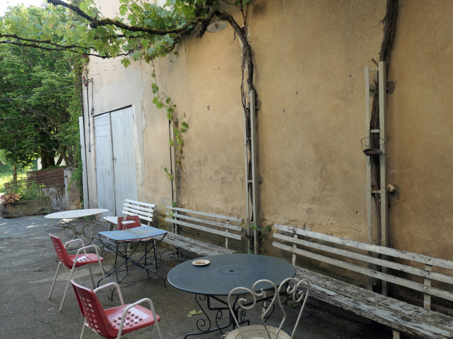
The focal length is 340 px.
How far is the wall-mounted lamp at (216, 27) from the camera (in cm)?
447.3
